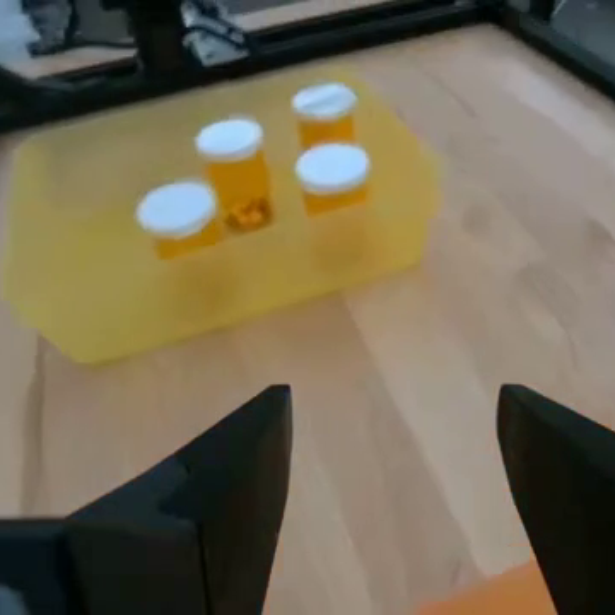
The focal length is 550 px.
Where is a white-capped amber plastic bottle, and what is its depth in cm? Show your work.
Pixel: (229, 139)
Endpoints: (209, 179), (266, 170)
Apparent size = √((266 - 209)² + (179 - 170)²) = 58 px
Actual size ≈ 3.9 cm
Depth = focal length × actual size / apparent size = 550 × 3.9 / 58 = 37.0 cm
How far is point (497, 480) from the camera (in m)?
0.26
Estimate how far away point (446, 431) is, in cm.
28.1
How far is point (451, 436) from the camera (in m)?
0.28
